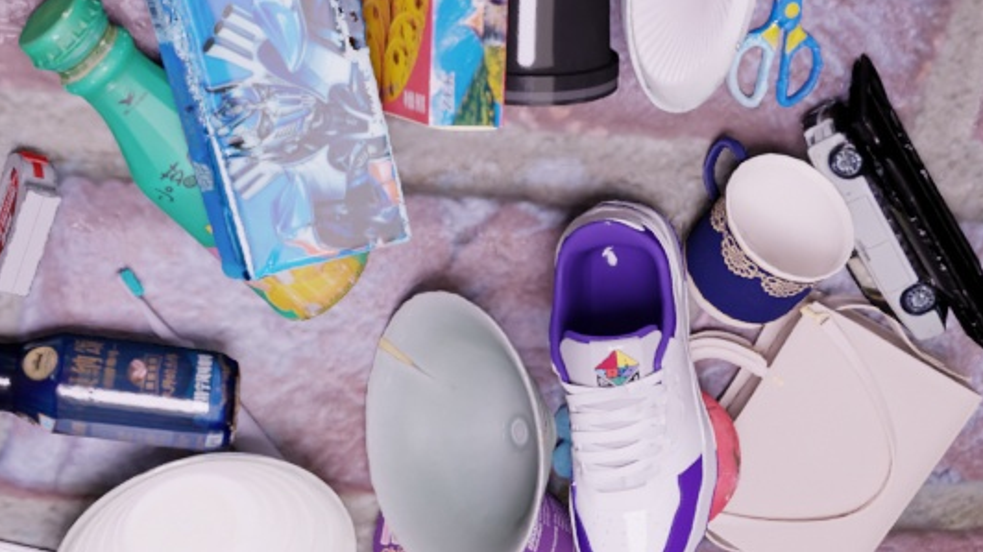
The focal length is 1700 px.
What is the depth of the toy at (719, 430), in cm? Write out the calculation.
Opposite edges: (558, 409), (741, 466)
Actual size ~ 12.2 cm
Size in the image = sqrt((741 - 558)**2 + (466 - 409)**2) = 192 px
Depth = focal length * actual size / size in the image = 1700 * 12.2 / 192 = 108.0 cm
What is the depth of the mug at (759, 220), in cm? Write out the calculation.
Opposite edges: (733, 138), (733, 326)
Actual size ~ 11.6 cm
Size in the image = 326 - 138 = 188 px
Depth = focal length * actual size / size in the image = 1700 * 11.6 / 188 = 104.9 cm
